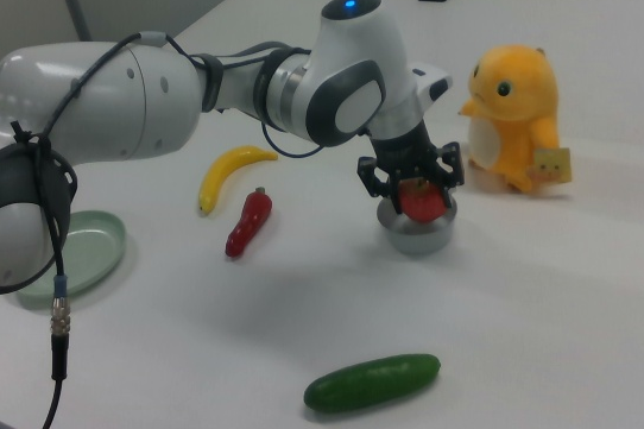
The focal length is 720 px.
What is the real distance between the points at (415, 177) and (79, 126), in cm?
52.1
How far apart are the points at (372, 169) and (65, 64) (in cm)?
50.8
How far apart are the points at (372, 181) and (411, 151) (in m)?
0.10
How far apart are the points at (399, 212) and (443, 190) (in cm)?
7.8
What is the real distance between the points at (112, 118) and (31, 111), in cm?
6.6
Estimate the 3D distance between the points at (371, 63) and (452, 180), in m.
0.26
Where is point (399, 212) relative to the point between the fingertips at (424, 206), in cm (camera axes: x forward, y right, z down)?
0.1, -3.6, 0.9
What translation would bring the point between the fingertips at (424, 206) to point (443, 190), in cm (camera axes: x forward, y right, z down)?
-4.5, 1.7, -2.5
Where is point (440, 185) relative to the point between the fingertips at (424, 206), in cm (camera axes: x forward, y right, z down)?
-5.1, 1.1, -3.2
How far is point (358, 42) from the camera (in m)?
0.80
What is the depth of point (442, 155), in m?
0.95
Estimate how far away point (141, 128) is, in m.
0.64
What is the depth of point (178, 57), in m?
0.68
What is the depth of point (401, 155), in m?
0.92
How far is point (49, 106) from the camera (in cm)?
58.5
